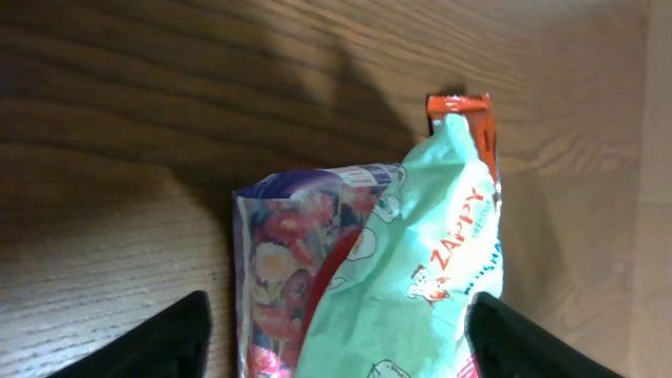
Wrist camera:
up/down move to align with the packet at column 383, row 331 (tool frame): Down 7 mm
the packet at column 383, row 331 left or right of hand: Right
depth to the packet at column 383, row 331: 97 mm
